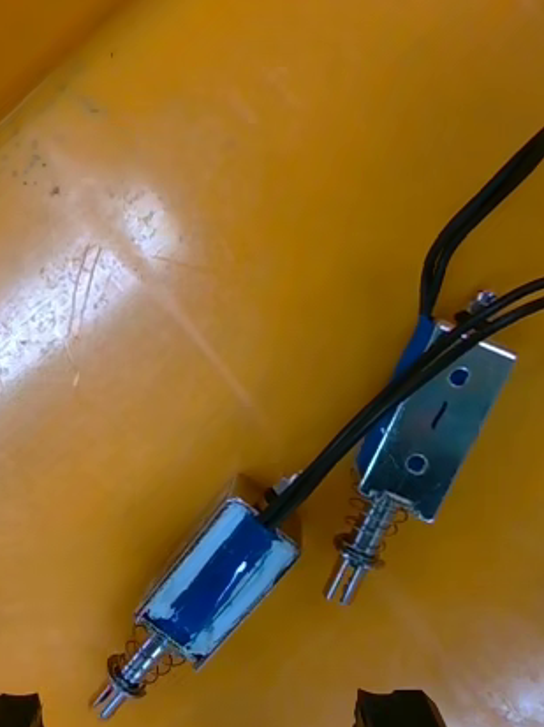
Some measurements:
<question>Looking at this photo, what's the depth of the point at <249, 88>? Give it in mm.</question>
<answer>Approx. 116 millimeters.</answer>
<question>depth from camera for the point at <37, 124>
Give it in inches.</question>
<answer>Approx. 4.6 inches.</answer>
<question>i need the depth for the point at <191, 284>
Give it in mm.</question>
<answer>Approx. 121 millimeters.</answer>
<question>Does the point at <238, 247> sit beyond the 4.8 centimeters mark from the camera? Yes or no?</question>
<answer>Yes.</answer>
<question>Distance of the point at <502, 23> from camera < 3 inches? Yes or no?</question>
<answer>No.</answer>
